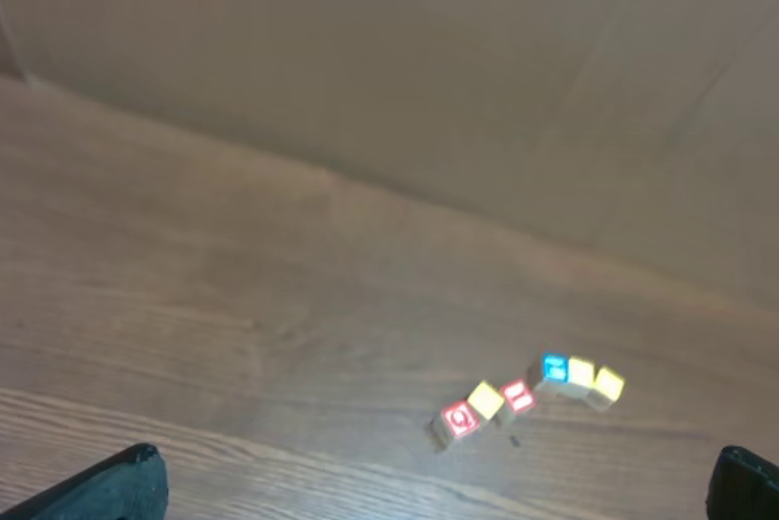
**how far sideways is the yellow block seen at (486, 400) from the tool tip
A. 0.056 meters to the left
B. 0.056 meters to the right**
B

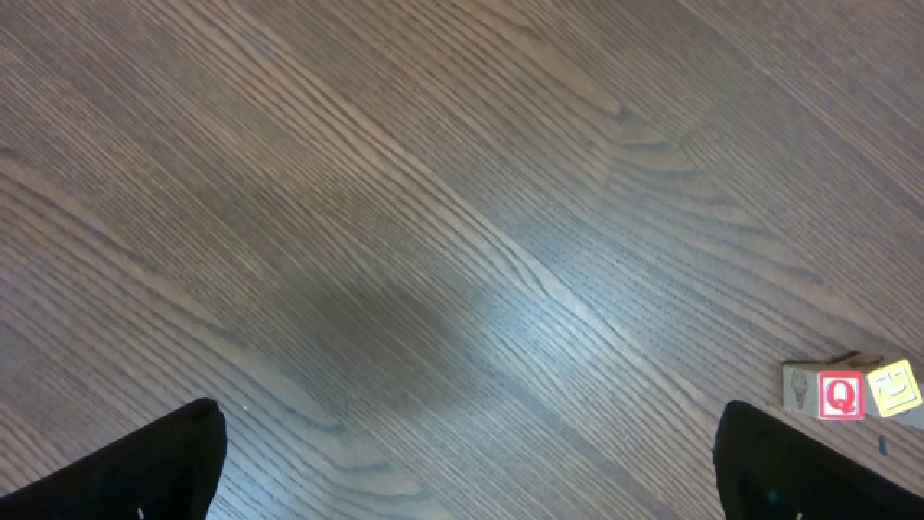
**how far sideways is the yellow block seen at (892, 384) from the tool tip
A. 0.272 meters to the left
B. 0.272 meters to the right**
B

